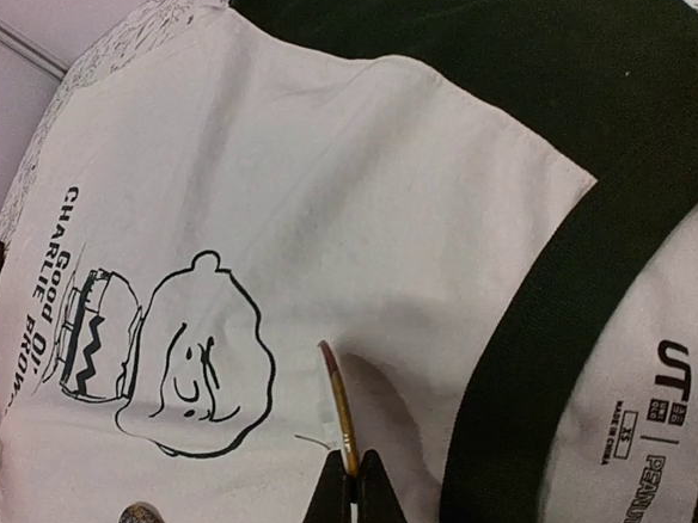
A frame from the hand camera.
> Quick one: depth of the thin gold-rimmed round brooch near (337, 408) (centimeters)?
10.6 cm
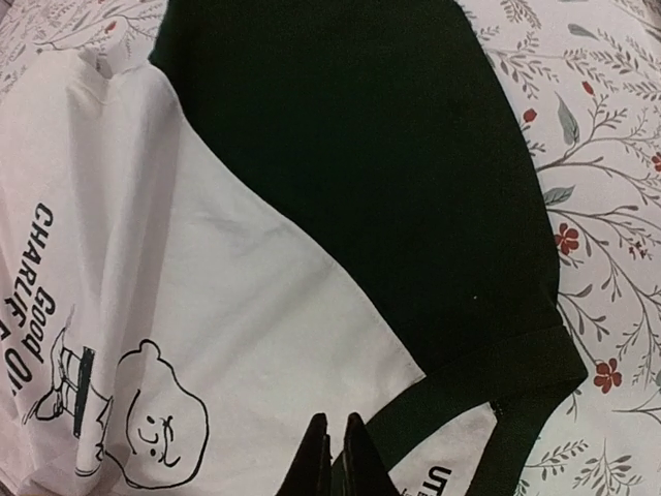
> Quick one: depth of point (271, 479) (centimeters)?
15.3 cm
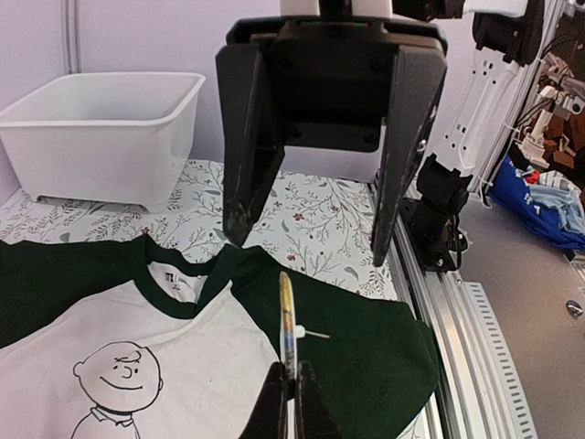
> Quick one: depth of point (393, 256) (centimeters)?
48.5 cm
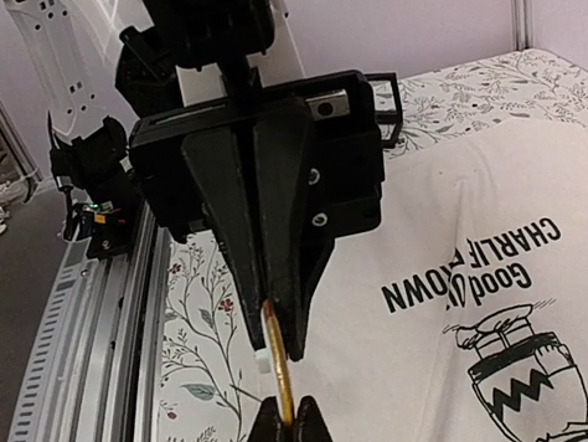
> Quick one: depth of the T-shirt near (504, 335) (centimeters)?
29.6 cm
